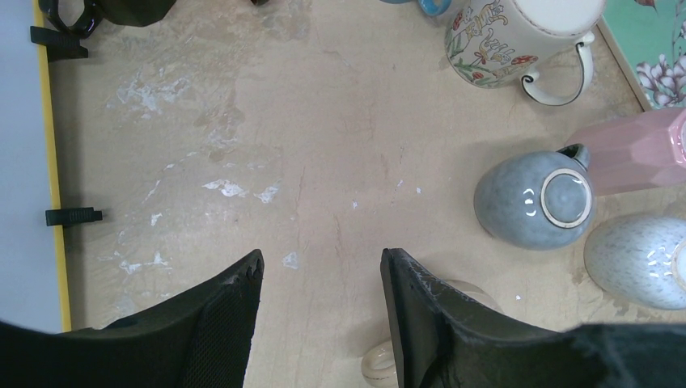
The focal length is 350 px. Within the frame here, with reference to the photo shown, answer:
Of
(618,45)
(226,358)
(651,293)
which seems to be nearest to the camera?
(226,358)

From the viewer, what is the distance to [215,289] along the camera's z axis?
99 mm

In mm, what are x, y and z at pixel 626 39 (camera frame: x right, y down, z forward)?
(349, -199, 431)

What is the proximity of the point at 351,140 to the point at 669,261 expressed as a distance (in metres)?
0.323

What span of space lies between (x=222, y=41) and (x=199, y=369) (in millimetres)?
345

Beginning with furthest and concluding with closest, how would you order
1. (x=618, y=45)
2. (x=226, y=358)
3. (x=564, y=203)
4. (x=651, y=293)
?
1. (x=618, y=45)
2. (x=651, y=293)
3. (x=564, y=203)
4. (x=226, y=358)

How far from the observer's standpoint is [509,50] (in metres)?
0.319

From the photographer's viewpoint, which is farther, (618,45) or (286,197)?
(618,45)

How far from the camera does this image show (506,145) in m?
0.395

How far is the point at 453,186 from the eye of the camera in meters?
0.379

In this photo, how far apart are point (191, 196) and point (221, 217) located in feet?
0.113

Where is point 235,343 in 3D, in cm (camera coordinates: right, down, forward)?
(-3.4, 4.5, 10.5)

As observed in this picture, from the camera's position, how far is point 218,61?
0.345 meters

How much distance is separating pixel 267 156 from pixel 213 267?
11.9 centimetres

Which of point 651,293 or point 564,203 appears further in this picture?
point 651,293

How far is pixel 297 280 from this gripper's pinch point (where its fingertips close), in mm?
207

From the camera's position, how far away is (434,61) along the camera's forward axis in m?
0.387

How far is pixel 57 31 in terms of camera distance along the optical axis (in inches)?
11.39

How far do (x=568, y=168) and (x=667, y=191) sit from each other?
0.783ft

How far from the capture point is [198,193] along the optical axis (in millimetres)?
333

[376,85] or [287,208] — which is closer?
[287,208]

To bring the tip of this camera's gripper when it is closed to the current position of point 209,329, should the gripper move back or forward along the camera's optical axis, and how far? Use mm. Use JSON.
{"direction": "back", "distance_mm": 62}

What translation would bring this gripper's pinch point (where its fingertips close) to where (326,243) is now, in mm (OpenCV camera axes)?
(-14, 22, 202)

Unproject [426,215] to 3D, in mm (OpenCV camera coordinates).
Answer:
(84, 19, 372)

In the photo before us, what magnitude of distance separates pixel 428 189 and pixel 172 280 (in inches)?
10.61

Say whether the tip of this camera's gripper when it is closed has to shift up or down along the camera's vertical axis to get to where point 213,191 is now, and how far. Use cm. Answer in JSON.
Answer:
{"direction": "up", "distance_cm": 3.1}

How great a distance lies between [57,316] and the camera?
0.931ft
